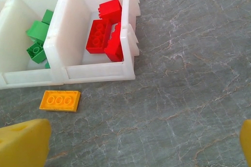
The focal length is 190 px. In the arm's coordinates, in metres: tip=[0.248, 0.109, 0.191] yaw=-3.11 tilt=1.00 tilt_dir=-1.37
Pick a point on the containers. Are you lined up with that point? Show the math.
Containers: at (97, 71)
Going straight down, the gripper lands at: (181, 152)
Offset right in the picture: about -0.108 m
Offset up in the picture: about 0.106 m
Picture right, in the arm's axes = (cos(yaw), sin(yaw)) = (cos(-3.11), sin(-3.11)) = (-1.000, -0.032)
Picture up, in the arm's axes = (-sin(yaw), cos(yaw)) = (0.032, -1.000)
Move = offset right * picture right + offset up * picture up = -0.108 * (-1.000, -0.032) + 0.106 * (0.032, -1.000) = (0.111, -0.103) m
New position = tip + move = (0.248, 0.109) + (0.111, -0.103) = (0.359, 0.006) m
Distance to move = sqrt(0.111^2 + (-0.103)^2) = 0.151 m
Lined up (within 0.02 m)? 0.151 >= 0.02, so no
